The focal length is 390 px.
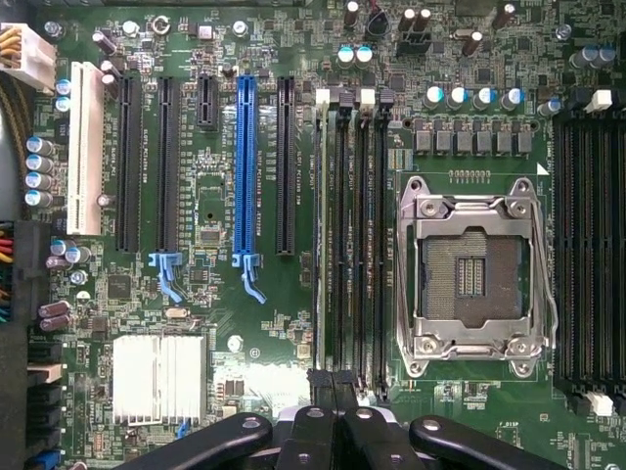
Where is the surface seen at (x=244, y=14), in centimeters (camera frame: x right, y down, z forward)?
(-3.7, -12.2, 20.7)

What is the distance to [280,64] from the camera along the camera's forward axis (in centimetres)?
20.7

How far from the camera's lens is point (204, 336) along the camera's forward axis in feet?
0.664

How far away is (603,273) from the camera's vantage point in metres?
0.200

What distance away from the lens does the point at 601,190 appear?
0.660 ft

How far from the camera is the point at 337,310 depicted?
0.660 ft

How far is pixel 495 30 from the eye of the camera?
0.677 feet

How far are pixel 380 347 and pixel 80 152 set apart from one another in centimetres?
18.3

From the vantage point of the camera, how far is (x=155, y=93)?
0.207m

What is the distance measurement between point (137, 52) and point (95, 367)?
0.562 ft

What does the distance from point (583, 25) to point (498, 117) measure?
2.71 inches

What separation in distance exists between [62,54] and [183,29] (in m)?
0.068

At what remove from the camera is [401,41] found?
19.6 cm

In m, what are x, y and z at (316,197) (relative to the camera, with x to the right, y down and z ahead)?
(0.002, -0.022, 0.204)

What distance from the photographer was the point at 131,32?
20.6 centimetres

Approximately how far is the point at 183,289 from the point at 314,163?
0.317 ft

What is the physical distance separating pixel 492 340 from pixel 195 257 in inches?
6.34

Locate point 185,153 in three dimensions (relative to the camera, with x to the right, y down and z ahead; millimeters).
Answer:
(-68, -46, 206)
